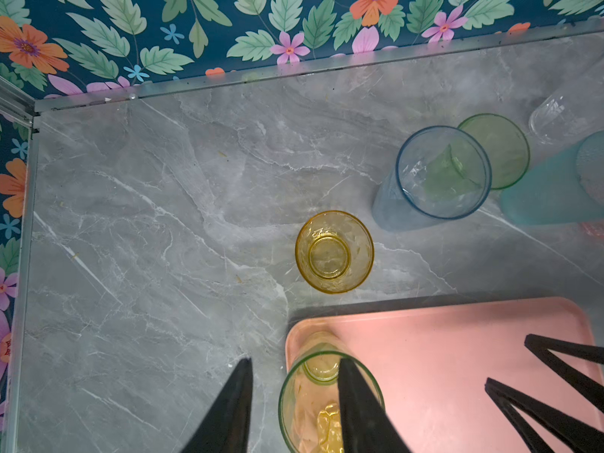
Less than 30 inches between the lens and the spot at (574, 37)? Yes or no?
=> Yes
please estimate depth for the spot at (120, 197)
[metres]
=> Roughly 0.387 metres
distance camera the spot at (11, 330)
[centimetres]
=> Roughly 40.5 centimetres
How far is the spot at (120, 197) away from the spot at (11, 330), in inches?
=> Roughly 11.2 inches
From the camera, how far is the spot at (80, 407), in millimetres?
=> Roughly 337 millimetres
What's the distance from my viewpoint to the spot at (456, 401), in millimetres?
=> Roughly 321 millimetres
